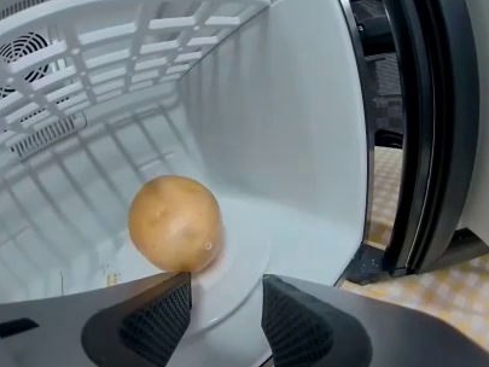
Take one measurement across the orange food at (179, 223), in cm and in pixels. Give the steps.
Physical span ≈ 6.3 cm
Opposite edges: (129, 223), (221, 223)
Span in the image = 221 − 129 = 92 px
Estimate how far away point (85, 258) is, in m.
0.192
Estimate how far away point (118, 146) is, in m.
0.201
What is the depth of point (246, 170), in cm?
19.2
